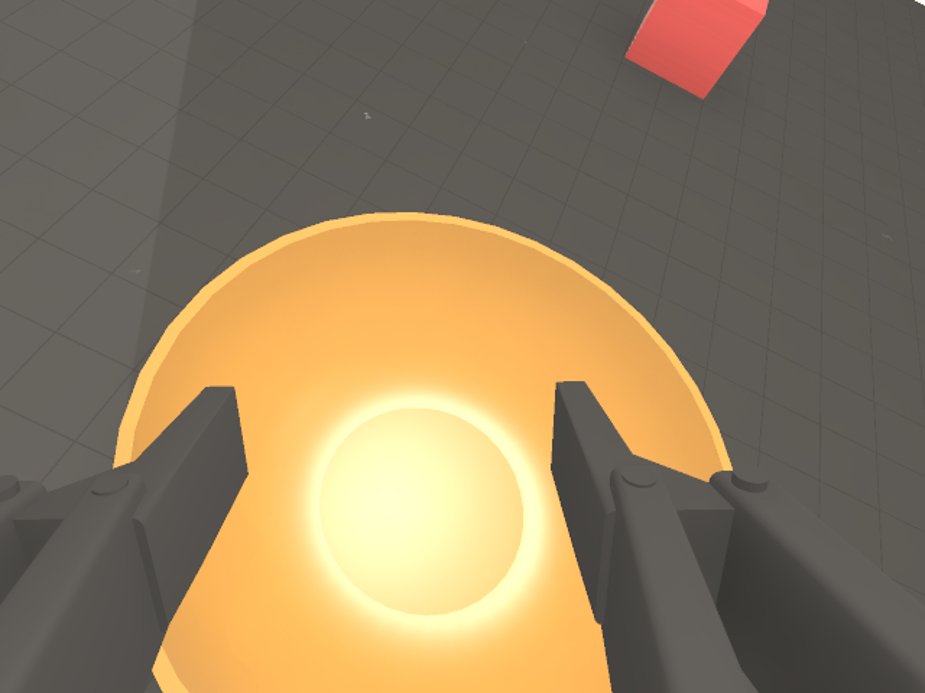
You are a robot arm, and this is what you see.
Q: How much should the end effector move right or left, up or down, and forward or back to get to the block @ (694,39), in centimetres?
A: Right 13.9cm, then up 8.6cm, then forward 25.2cm.
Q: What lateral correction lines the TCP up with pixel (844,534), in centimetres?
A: Right 15.1cm.
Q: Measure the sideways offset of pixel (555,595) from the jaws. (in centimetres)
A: Right 4.0cm.
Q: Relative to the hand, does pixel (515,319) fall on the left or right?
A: Right.
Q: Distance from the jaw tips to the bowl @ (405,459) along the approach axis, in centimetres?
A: 5.2cm.
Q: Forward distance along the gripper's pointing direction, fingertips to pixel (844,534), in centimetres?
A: 7.0cm.
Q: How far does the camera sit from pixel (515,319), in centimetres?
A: 20.1cm.
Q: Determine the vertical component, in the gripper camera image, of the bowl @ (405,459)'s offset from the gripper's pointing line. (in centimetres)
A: Down 4.0cm.
